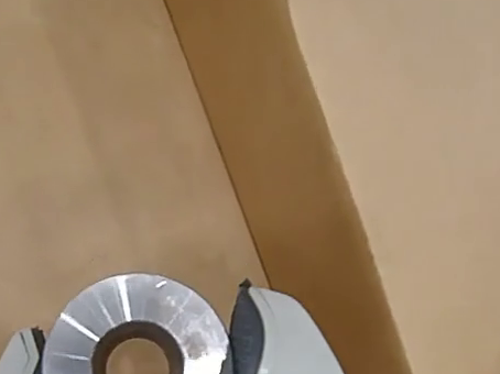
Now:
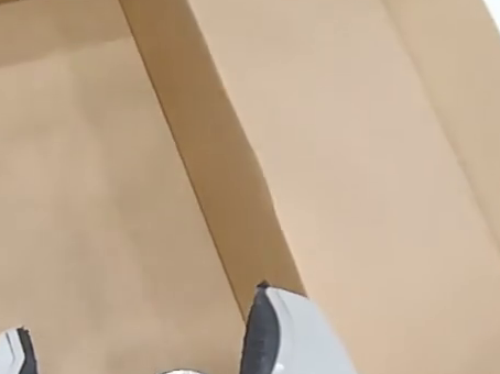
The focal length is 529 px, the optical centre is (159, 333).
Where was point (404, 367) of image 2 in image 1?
[486, 290]
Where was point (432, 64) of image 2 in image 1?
out of view
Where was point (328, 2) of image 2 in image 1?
out of view
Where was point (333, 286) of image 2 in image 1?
[384, 161]
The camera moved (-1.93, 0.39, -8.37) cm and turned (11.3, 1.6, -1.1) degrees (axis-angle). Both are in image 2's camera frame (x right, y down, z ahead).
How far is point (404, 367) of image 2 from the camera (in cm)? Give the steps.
Match in image 1: (486, 290)
Lens distortion: too large to triangulate
Depth ≈ 24.0 cm
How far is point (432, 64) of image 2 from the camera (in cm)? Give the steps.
Match in image 1: out of view, so can't triangulate
Depth ≈ 35.2 cm
